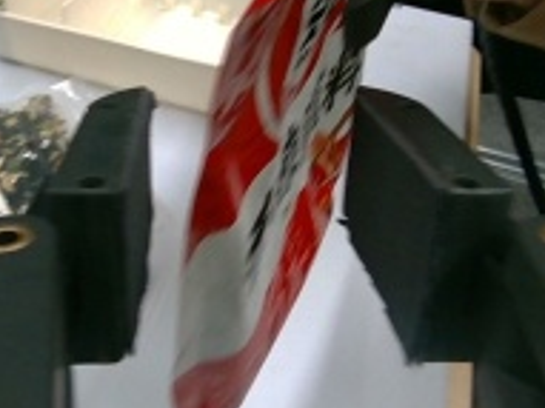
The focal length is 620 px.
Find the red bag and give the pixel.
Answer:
[278,155]

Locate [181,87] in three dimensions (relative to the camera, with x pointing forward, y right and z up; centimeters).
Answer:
(42.5, -6.4, 8.2)

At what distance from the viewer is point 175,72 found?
41.5cm

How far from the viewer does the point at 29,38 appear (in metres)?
0.430

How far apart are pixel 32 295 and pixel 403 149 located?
0.180 ft

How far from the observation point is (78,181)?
0.267 ft

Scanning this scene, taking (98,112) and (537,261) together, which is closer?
(537,261)

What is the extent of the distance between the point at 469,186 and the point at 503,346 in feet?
0.066

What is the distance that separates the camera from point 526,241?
77 mm

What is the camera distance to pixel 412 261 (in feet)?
0.294

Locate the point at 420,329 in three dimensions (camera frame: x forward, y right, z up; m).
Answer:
(0.089, 0.020, -0.017)

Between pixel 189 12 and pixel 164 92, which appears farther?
pixel 189 12

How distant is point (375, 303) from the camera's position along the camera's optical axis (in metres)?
0.352

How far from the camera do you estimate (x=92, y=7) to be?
45.1cm

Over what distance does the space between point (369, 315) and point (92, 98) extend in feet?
0.783

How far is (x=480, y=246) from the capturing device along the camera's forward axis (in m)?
0.084

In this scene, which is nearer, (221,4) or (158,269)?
(158,269)

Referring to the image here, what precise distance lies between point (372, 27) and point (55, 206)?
5.77 inches
